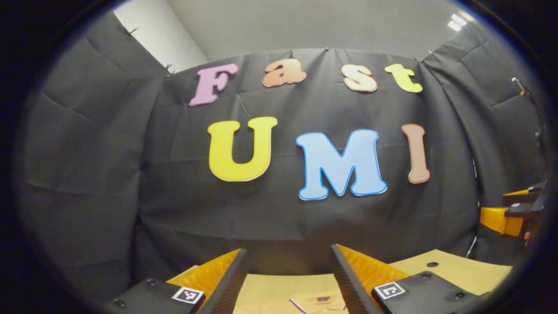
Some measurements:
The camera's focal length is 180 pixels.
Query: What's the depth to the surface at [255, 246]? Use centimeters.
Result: About 63.6 cm from the camera.
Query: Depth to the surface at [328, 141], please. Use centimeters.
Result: Approximately 74.5 cm.
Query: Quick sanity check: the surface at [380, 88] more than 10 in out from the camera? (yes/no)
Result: yes
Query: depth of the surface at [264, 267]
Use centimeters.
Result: Roughly 59.8 cm.
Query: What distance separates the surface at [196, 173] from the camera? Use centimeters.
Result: Roughly 78.4 cm from the viewpoint.
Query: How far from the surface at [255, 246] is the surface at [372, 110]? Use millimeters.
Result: Just about 894 mm.
